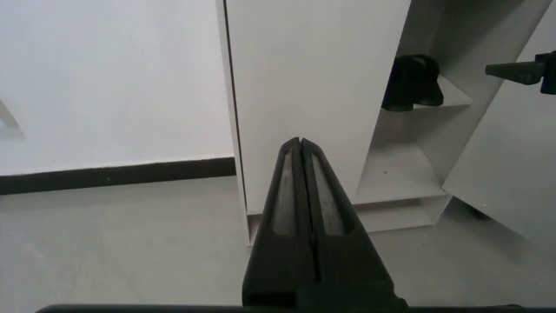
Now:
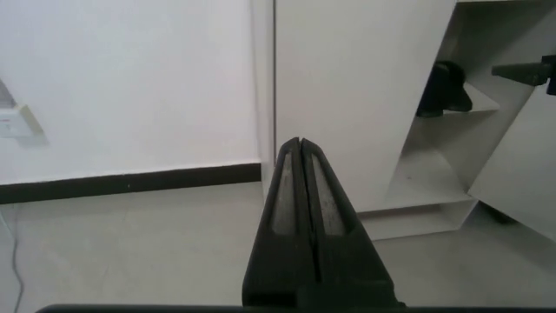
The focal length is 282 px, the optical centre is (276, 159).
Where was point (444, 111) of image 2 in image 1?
[414, 105]
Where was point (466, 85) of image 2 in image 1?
[440, 79]
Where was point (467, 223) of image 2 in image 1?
[444, 217]
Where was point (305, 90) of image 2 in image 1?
[263, 83]
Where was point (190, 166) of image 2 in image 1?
[168, 160]
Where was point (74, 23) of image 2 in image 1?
[41, 15]
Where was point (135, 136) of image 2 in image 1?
[111, 129]
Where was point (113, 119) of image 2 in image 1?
[88, 113]
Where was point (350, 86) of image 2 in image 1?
[310, 79]
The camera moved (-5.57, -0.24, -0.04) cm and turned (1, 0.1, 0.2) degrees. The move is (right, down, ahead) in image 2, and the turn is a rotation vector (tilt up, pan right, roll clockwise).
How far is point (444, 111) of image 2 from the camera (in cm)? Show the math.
Match in image 1: (414, 105)
Lens distortion: small
With the camera's turn undone = (414, 105) rotated by (-1, -0.1, -0.2) degrees = (413, 110)
Parallax in x = 413 - 444 = -31 px
Pixels from centre = 413 - 276 = 137 px
Depth = (focal length * move right - pixels from centre * move ahead) / parallax = (282 * (-5.57) - 137 * (-0.04)) / (-31) = (-1570.74 - (-5.48)) / (-31) = -1565.26 / (-31) = 50.5 cm
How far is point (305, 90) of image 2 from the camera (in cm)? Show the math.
Match in image 1: (263, 83)
Lens distortion: small
With the camera's turn undone = (263, 83) rotated by (-1, -0.1, -0.2) degrees = (262, 88)
Parallax in x = 262 - 305 = -43 px
Pixels from centre = 262 - 276 = -14 px
Depth = (focal length * move right - pixels from centre * move ahead) / parallax = (282 * (-5.57) - (-14) * (-0.04)) / (-43) = (-1570.74 - 0.56) / (-43) = -1571.3 / (-43) = 36.5 cm
